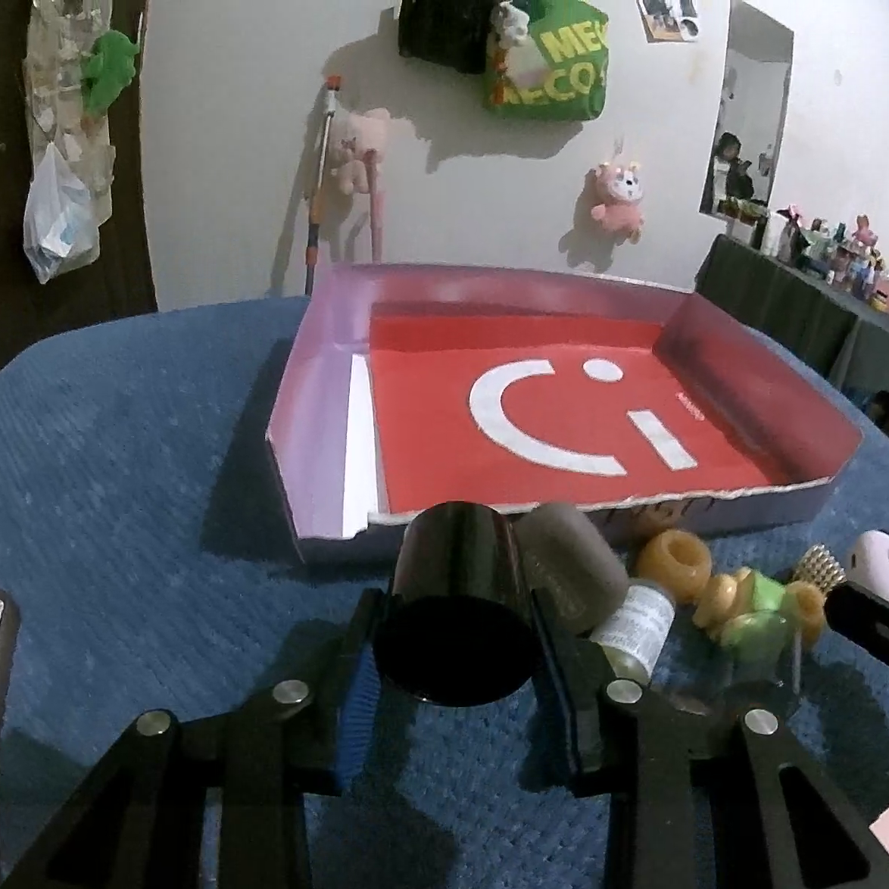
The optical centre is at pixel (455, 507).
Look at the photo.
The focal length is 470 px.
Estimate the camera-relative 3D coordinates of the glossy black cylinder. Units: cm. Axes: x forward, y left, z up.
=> (9.5, -0.1, -2.7)
